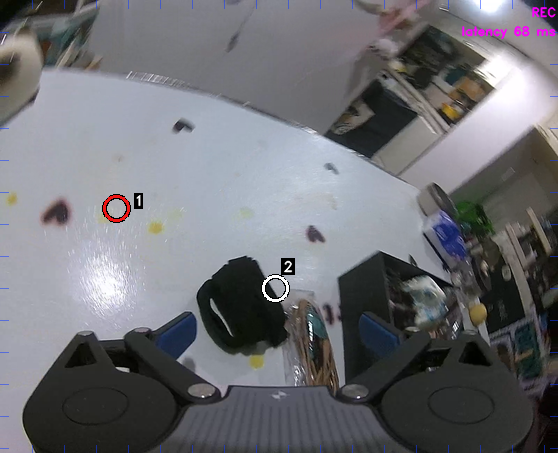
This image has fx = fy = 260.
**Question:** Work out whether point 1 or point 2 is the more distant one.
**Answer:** point 2

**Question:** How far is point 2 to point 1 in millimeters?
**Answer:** 174

